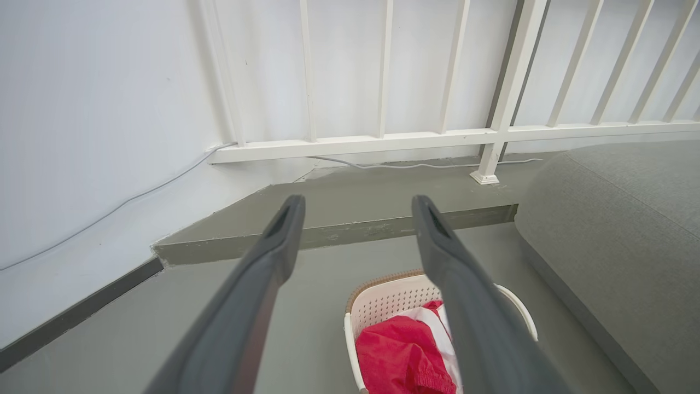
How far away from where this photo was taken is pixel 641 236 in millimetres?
395

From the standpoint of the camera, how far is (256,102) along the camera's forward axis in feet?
2.493

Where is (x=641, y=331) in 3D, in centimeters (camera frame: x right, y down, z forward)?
(45.6, 22.4, 38.6)

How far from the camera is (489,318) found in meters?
0.061

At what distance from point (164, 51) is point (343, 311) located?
66.7 centimetres

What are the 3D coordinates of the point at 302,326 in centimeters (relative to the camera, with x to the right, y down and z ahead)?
(-9.9, 29.5, 56.5)

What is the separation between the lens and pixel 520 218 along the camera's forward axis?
65.6 centimetres

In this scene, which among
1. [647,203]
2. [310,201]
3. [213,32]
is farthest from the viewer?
[310,201]

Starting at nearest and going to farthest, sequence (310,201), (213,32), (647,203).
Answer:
1. (647,203)
2. (213,32)
3. (310,201)

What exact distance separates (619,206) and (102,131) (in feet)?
3.105

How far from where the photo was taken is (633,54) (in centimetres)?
84.2

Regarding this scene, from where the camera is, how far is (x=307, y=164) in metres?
1.003

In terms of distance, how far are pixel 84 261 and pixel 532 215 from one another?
39.09 inches

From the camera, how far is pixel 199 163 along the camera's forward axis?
679 millimetres

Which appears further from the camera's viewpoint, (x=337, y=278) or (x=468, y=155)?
(x=468, y=155)

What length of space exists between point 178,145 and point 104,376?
1.587 feet

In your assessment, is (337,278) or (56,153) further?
(337,278)

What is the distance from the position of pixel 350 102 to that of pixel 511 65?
0.504 metres

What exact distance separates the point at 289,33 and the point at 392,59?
0.343 meters

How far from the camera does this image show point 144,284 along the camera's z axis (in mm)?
648

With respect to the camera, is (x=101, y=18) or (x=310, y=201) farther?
(x=310, y=201)

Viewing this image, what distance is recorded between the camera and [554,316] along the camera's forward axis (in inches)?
22.29

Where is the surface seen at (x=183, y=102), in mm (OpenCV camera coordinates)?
(-374, -195, 598)
